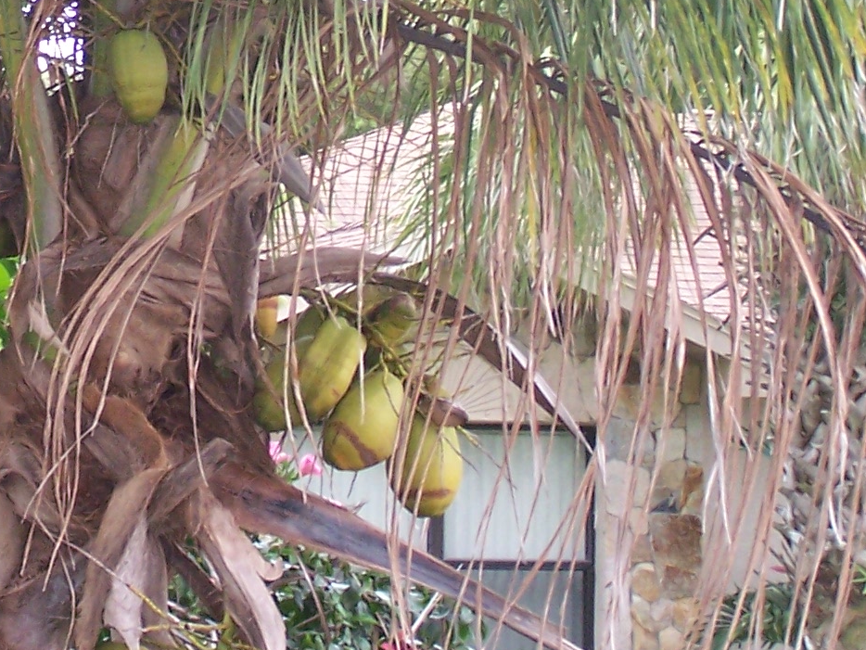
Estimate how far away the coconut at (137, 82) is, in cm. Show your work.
Edges: (122, 28), (146, 124)
True size: about 23.6 cm
Size in the image = sqrt((146 - 122)^2 + (124 - 28)^2) = 99 px
Focal length: about 4620 px
Depth = focal length * true size / size in the image = 4620 * 23.6 / 99 = 1101.3 cm
